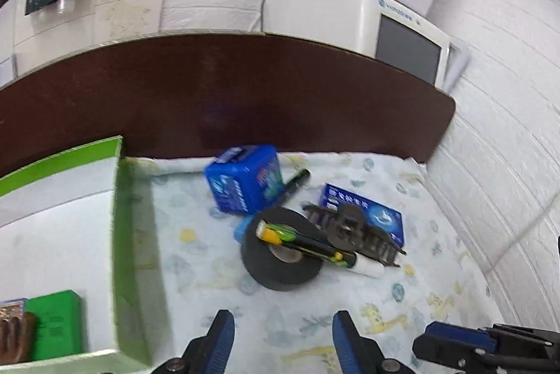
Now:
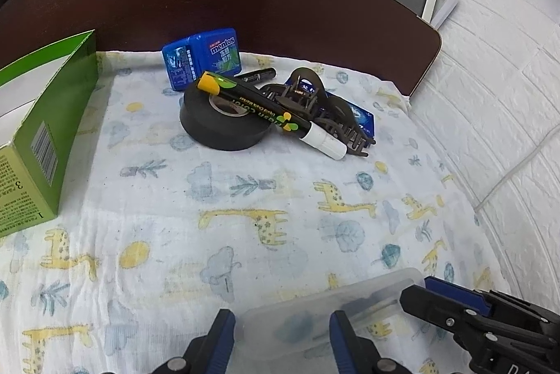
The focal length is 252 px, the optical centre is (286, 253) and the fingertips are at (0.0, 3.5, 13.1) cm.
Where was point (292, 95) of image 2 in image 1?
[340, 232]
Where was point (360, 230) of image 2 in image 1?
[395, 344]
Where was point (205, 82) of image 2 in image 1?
[266, 234]
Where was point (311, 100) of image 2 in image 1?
[356, 235]
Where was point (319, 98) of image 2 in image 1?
[362, 230]
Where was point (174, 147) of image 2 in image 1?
[242, 291]
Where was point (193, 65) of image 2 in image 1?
[243, 196]
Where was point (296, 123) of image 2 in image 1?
[345, 260]
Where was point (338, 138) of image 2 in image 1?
[376, 259]
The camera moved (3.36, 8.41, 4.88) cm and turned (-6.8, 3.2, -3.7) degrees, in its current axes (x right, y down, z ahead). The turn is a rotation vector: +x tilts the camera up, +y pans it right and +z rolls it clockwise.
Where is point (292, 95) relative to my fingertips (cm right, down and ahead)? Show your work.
Match in image 1: (340, 232)
Lens distortion: too large to triangulate
Estimated depth ~ 17.5 cm
Right of the camera ~ 0.5 cm
Down from the camera ~ -12.7 cm
Offset = (right, down, depth) - fingertips = (0.5, -12.7, 17.5) - (0.0, 3.5, 13.1) = (0.5, -16.2, 4.4) cm
Is that point where the fingertips would close? no
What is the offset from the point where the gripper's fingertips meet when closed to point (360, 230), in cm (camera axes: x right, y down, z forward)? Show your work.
Match in image 1: (395, 344)
Lens distortion: too large to triangulate
Estimated depth ~ 18.1 cm
Right of the camera = (x - centre x) * depth / focal length = (360 - 286) * 18.1 / 252 = 5.3 cm
Down from the camera = (y - centre y) * depth / focal length = (230 - 253) * 18.1 / 252 = -1.7 cm
Offset = (right, down, depth) - fingertips = (5.3, -1.7, 18.1) - (0.0, 3.5, 13.1) = (5.3, -5.2, 5.0) cm
Is that point where the fingertips would close? no
